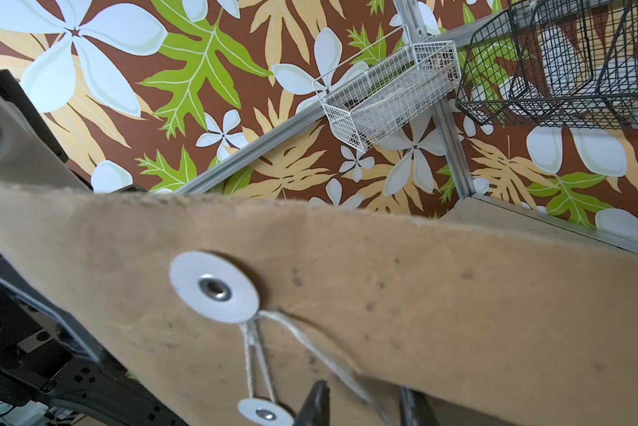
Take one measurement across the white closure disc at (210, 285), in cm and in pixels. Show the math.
Actual size ~ 2.6 cm
Edges: (172, 261), (255, 314)
Size in the image = sqrt((255 - 172)**2 + (314 - 261)**2) = 98 px
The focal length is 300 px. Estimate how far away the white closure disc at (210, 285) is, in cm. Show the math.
Distance = focal length * actual size / size in the image = 300 * 2.6 / 98 = 8.0 cm
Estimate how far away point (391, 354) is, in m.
0.078
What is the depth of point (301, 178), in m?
0.720
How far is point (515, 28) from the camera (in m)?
0.485
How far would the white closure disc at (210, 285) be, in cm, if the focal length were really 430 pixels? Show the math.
Distance = focal length * actual size / size in the image = 430 * 2.6 / 98 = 11.4 cm
